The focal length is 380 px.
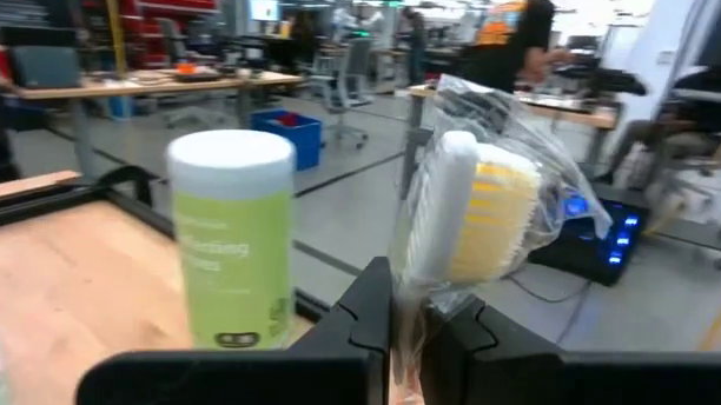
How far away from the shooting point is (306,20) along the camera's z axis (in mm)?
4996

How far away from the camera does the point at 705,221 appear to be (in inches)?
102.17

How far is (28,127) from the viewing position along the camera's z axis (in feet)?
11.141

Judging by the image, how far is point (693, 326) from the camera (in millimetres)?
1773

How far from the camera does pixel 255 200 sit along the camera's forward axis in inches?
12.00

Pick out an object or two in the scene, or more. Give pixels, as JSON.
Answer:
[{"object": "clear wrapper", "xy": [476, 216]}]

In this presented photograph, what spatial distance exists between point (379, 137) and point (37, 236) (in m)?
3.948

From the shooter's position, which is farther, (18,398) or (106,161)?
(106,161)

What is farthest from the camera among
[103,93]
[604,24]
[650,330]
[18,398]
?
[604,24]

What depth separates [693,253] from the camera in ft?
7.942

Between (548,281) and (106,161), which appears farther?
(106,161)

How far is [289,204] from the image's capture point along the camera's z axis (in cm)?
33.7

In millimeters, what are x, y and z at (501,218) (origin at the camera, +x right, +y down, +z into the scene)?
(27, 3, 74)

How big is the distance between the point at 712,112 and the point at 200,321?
9.703 feet

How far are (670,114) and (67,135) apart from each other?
4668 millimetres

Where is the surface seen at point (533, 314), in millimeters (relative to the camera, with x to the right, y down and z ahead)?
(804, 525, 1759)

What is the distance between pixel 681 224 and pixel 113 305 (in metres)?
3.176

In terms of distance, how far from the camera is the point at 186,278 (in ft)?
1.120
